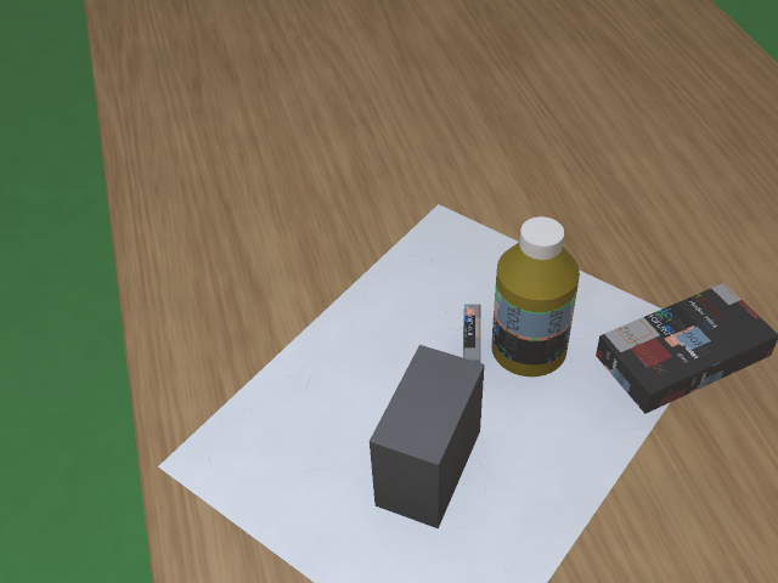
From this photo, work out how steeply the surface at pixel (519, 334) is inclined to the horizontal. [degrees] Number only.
90
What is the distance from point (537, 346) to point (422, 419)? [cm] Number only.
13.6
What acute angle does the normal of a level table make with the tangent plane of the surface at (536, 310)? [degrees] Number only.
0
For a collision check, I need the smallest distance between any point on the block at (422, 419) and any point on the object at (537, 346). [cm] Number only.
6.1
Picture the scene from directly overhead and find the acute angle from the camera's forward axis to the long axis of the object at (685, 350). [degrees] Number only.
66
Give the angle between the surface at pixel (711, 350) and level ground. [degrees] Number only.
0
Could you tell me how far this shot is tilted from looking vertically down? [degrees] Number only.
43
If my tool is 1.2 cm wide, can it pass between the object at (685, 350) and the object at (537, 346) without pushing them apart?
yes
